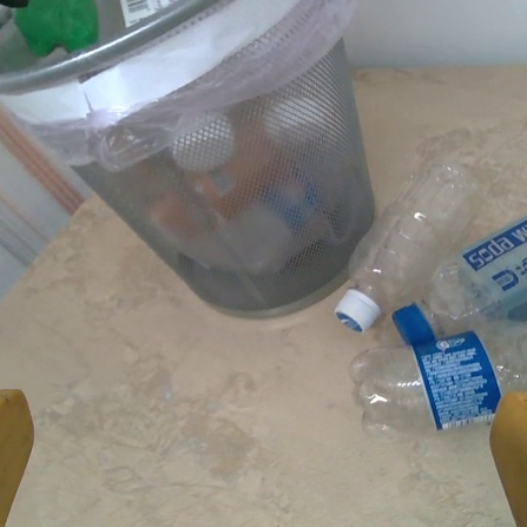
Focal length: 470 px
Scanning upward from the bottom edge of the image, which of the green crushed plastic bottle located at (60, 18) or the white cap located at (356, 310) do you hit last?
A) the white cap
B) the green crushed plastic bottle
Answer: B
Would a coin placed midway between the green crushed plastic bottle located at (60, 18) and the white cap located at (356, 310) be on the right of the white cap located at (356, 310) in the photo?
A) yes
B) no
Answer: B
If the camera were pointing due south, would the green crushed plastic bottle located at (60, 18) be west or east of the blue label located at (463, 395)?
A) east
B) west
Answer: A
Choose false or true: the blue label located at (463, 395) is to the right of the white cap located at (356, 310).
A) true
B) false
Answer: A
